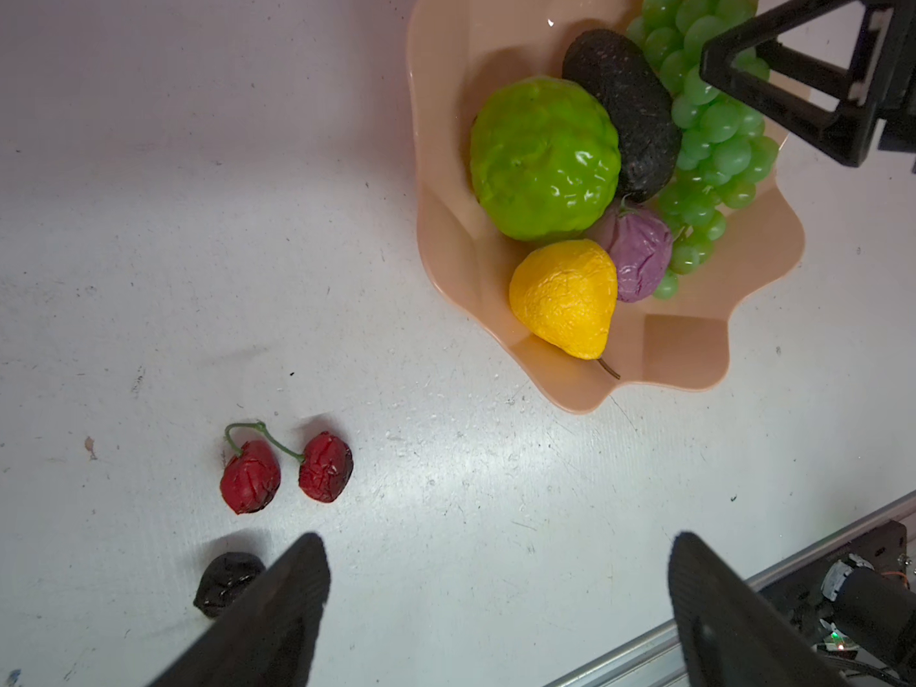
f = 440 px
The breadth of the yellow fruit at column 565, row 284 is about 5.3 cm.
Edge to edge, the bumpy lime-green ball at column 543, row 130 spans 7.2 cm.
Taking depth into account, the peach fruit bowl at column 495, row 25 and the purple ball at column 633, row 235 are 12.5 cm apart.
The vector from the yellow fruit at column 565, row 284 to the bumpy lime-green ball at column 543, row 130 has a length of 6.6 cm.
